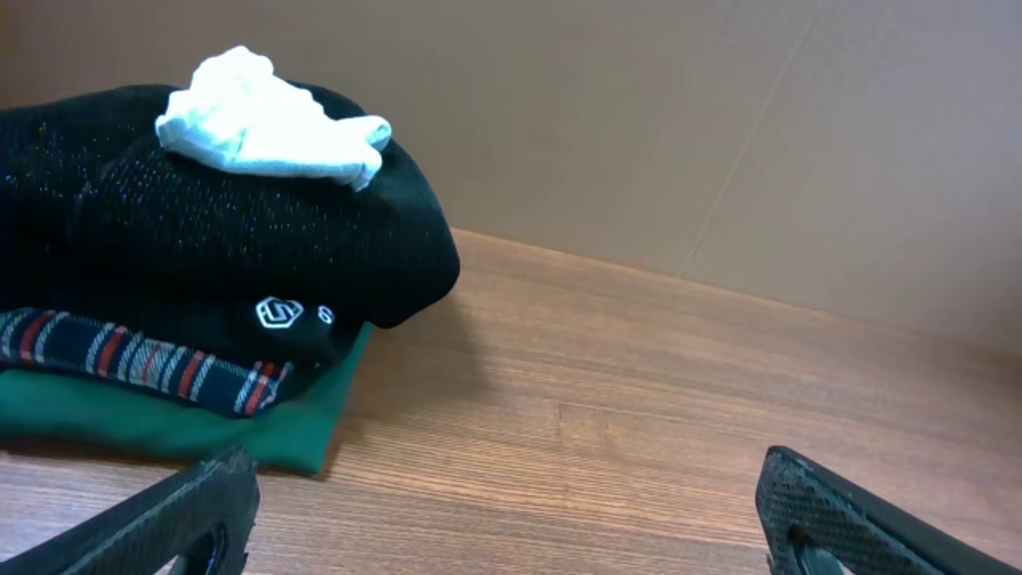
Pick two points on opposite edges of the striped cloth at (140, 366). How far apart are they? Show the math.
Real span ≈ 2.6 cm
Edges: (136, 387), (147, 338)
Apparent span = sqrt((147 - 136)^2 + (387 - 338)^2) = 50 px
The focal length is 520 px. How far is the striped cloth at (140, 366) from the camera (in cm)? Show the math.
Depth = focal length * real span / apparent span = 520 * 2.6 / 50 = 27.0 cm
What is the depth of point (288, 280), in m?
0.270
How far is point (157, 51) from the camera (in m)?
0.521
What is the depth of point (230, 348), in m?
0.274
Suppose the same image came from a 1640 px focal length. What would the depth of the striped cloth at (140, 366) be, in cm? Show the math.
Depth = focal length * real span / apparent span = 1640 * 2.6 / 50 = 85.3 cm
